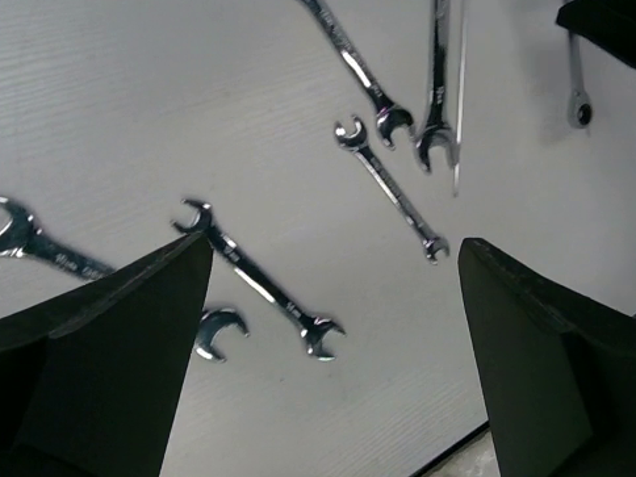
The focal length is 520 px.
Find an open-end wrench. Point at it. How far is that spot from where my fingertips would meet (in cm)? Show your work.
Where the fingertips would meet: pixel (334, 247), depth ≈ 14.9 cm
Open-end wrench: pixel (313, 327), depth ≈ 35.5 cm
Forward = object depth - fingertip depth = 35.5 - 14.9 = 20.6 cm
Right of the fingertips ≈ -2.2 cm
Down from the fingertips ≈ 7.9 cm
Distance = sqrt(forward^2 + right^2 + down^2) = sqrt(20.6^2 + (-2.2)^2 + 7.9^2) = 22.2 cm
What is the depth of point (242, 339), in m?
0.34
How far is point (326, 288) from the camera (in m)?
0.36
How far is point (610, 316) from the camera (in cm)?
8.8
